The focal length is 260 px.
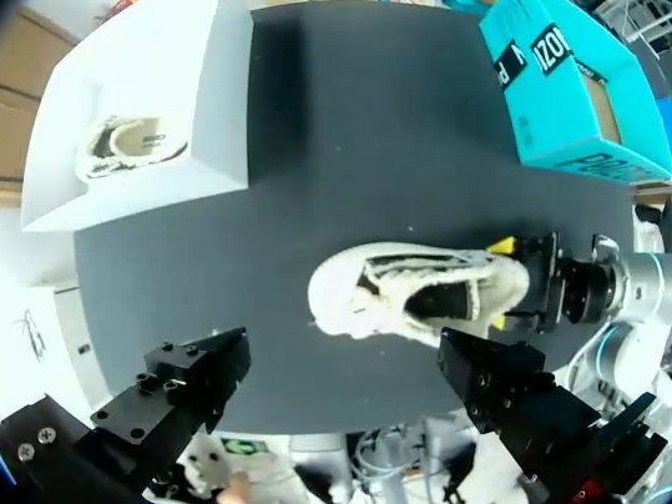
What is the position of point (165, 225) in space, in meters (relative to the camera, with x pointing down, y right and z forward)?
(-0.034, -0.235, 0.306)

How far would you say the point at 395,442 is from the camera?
0.905 meters

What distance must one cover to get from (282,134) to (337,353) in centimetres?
28.4

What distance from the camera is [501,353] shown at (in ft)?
0.240

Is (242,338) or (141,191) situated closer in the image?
(242,338)

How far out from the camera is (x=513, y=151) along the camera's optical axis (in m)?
0.301

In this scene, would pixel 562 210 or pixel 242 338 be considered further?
pixel 562 210

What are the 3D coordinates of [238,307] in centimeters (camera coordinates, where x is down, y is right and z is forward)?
(7.1, -12.3, 31.4)

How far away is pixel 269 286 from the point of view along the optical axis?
0.312 metres

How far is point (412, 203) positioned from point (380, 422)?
1.020 feet

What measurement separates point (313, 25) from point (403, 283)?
38.6cm

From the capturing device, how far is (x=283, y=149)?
30.2 cm

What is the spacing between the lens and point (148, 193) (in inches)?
8.68

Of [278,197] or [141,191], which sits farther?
[278,197]

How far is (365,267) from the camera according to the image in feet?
0.860

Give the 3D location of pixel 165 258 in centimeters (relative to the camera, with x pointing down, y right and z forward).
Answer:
(1.2, -23.6, 31.0)

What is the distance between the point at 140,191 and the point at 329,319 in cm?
23.5

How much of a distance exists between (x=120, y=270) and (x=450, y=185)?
498 mm

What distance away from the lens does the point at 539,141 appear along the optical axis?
0.248 meters

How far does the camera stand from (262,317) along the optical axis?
0.315 m

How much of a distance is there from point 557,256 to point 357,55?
381mm

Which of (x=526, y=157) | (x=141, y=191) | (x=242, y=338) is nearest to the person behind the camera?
(x=242, y=338)

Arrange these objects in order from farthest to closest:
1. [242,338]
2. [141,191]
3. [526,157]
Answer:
1. [526,157]
2. [141,191]
3. [242,338]
